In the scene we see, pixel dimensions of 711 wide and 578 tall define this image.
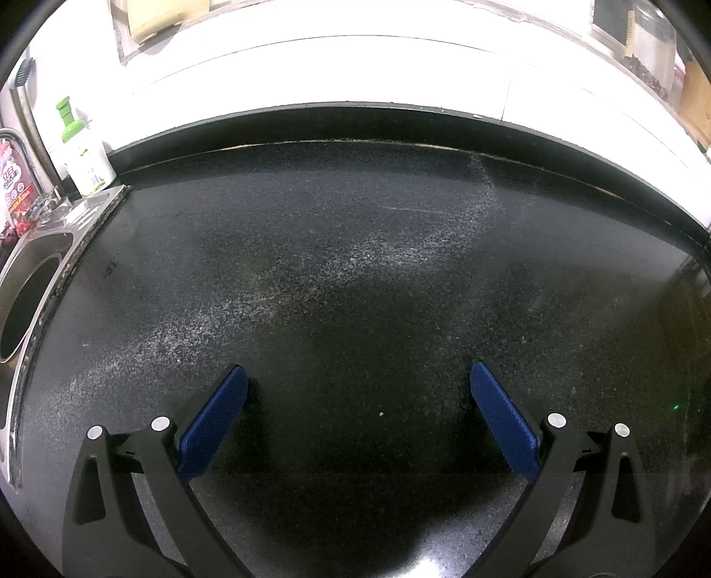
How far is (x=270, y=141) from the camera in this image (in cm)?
25.0

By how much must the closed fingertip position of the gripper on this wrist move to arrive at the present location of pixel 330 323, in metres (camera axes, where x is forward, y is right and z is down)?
(0.002, -0.012, -0.018)

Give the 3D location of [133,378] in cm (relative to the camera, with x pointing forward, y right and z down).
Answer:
(11.0, -12.7, 5.1)

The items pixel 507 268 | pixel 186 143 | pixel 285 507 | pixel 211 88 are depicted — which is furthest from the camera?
pixel 186 143

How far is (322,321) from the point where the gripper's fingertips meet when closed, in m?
0.03

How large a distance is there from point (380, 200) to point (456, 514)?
0.19 meters

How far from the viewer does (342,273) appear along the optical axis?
150mm

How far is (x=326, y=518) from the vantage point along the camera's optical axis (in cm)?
8.2

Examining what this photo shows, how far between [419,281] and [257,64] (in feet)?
0.84

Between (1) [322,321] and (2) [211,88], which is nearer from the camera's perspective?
(1) [322,321]

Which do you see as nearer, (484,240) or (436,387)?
(436,387)

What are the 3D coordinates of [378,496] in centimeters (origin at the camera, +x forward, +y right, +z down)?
(8.7, 0.9, 8.4)

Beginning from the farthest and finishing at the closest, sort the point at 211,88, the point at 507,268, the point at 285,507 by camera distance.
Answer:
the point at 211,88 → the point at 507,268 → the point at 285,507

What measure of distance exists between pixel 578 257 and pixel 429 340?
150mm

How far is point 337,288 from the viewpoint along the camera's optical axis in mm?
145

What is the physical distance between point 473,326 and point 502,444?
66 millimetres

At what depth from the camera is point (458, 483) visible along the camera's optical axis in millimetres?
88

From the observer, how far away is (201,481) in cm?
8.6

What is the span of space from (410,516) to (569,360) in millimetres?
115

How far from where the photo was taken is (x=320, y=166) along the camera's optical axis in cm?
21.8

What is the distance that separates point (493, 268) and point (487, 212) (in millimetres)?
56

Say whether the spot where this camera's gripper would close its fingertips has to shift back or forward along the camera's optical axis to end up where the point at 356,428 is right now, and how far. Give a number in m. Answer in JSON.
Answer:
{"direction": "back", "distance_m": 0.027}

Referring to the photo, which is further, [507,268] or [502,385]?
[507,268]

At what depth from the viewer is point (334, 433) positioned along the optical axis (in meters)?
0.10

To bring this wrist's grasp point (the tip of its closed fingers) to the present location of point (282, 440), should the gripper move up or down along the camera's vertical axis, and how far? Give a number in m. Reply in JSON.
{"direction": "down", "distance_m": 0.030}

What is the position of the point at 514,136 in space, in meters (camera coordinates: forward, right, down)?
(0.210, 0.159, -0.153)

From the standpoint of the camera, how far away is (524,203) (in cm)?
19.4
